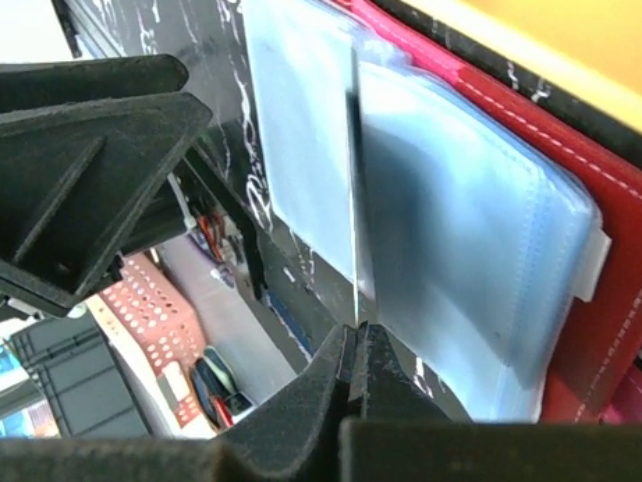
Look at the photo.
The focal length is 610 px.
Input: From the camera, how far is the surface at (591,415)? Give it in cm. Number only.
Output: 12.8
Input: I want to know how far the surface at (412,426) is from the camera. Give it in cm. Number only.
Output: 3.4
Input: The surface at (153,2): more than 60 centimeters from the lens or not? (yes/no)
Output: no
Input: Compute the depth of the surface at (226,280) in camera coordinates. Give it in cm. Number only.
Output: 49.6
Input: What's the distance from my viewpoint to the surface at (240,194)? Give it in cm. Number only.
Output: 34.0
